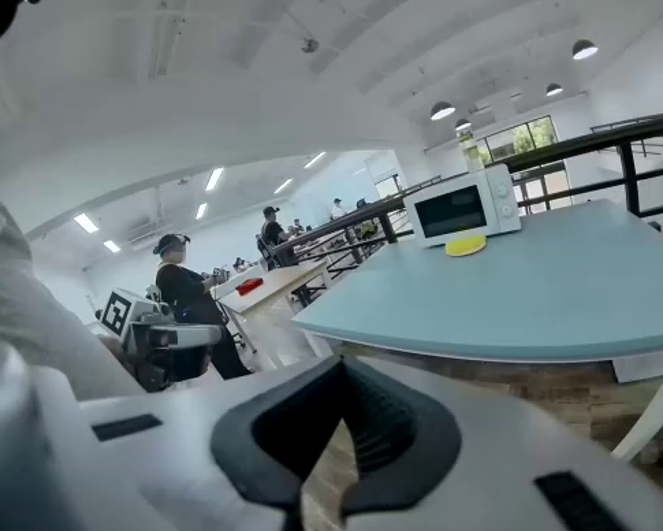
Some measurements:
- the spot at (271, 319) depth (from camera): 3175 millimeters
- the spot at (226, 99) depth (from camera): 1999 millimeters
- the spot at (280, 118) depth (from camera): 2564 millimeters
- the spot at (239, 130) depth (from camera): 2186 millimeters
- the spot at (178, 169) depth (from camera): 1757 millimeters
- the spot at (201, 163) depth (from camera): 1915 millimeters
